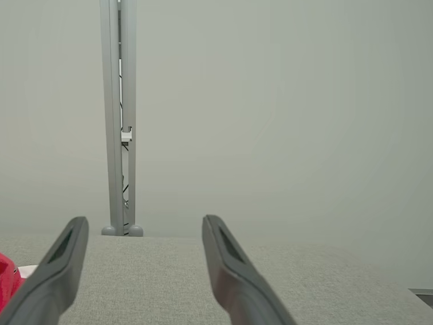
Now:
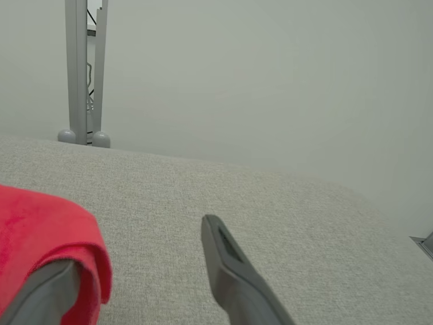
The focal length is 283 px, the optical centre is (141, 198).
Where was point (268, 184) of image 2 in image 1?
[271, 251]
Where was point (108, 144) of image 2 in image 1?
[141, 234]
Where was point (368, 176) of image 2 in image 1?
[376, 237]
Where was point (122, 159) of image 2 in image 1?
[159, 243]
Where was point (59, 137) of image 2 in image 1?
[102, 232]
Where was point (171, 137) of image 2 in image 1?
[193, 223]
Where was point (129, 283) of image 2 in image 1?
[176, 320]
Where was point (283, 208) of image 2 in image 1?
[283, 267]
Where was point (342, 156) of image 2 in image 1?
[345, 222]
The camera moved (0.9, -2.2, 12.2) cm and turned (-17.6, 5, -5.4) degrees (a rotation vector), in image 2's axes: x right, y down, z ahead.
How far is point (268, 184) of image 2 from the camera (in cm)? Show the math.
Match in image 1: (271, 251)
Lens distortion: small
Corrected for the turn = (271, 251) rotated by (17.6, -5, 5.4) degrees = (239, 173)
Parallax in x = 239 - 268 = -29 px
Pixels from centre = 239 - 141 = 98 px
Depth = (focal length · move right - pixels from centre · move ahead) / parallax = (283 · 0.9 - 98 · 12.2) / (-29) = (254.7 - 1195.6) / (-29) = -940.9 / (-29) = 32.4 cm
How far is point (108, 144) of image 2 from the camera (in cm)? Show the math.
Match in image 1: (141, 234)
Lens distortion: small
Corrected for the turn = (141, 234) rotated by (17.6, -5, 5.4) degrees = (117, 145)
Parallax in x = 117 - 108 = 9 px, too small to triangulate
Depth by eye ≈ 62.9 cm
